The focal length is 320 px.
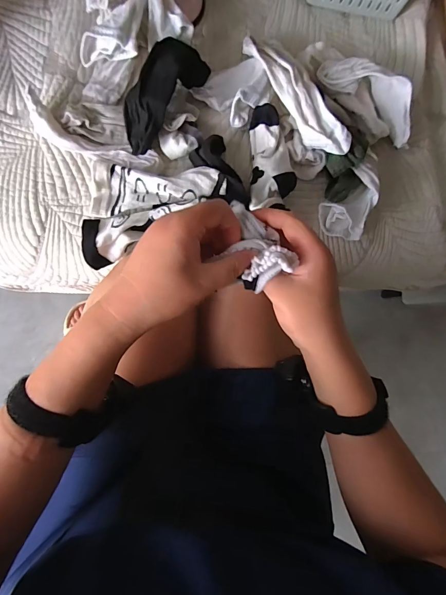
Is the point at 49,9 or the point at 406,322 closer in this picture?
the point at 49,9

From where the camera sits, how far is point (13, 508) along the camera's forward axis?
0.864 ft

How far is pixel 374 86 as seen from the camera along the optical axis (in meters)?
0.47

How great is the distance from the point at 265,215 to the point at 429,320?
876 millimetres

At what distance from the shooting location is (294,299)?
0.29m

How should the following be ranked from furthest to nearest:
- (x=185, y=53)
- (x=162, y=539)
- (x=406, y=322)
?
(x=406, y=322), (x=185, y=53), (x=162, y=539)

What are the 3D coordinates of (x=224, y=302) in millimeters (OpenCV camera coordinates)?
(2, 7, 434)

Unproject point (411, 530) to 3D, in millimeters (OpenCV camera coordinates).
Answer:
(171, 210, 293)

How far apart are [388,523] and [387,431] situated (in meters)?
0.09

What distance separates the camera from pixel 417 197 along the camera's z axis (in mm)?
515

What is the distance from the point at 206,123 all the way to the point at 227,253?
26.7cm

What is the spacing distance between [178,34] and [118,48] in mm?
81

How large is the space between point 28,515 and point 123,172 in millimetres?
390

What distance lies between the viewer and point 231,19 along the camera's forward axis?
0.48 metres

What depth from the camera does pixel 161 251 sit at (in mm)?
263

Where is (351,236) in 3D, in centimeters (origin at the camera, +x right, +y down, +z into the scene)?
(19.7, -9.4, 49.6)

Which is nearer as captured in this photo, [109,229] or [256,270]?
[256,270]

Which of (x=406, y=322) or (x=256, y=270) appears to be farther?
(x=406, y=322)

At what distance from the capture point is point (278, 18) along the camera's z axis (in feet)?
1.60

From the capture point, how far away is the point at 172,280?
0.26 metres

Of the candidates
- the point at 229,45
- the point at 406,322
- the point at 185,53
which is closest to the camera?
the point at 185,53

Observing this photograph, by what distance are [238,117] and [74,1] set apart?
0.905 feet

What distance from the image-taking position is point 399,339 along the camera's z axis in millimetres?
969
